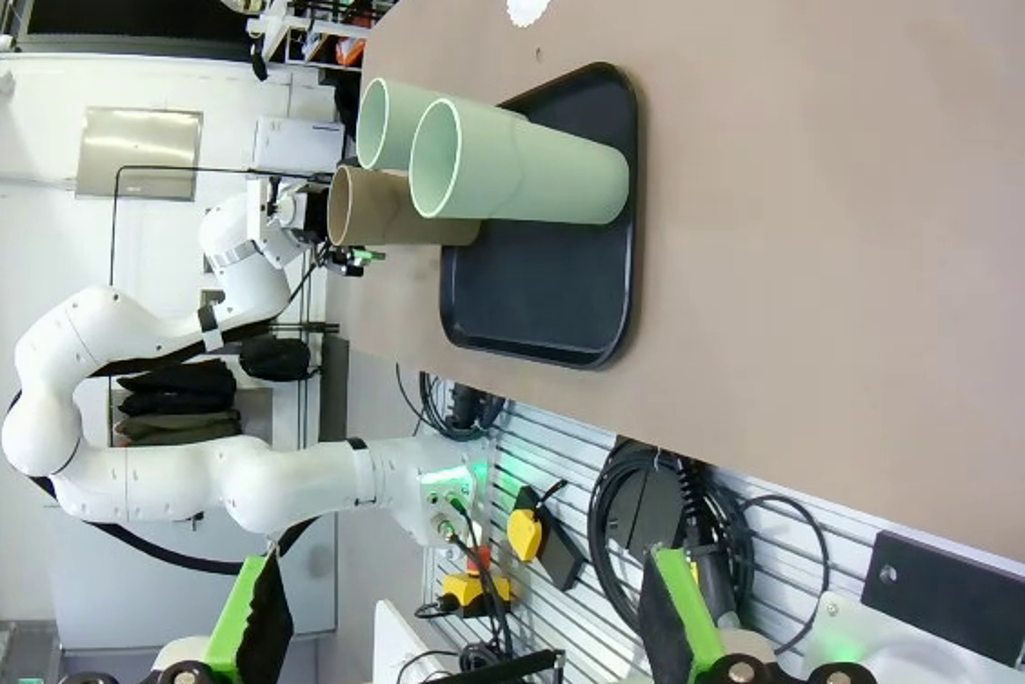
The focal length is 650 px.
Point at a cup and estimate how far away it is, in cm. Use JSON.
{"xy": [482, 160], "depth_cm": 42.4}
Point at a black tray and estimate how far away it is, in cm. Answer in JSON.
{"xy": [542, 291], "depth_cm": 61.2}
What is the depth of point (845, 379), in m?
0.329
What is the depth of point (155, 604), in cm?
382.1
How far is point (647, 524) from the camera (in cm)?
66.5
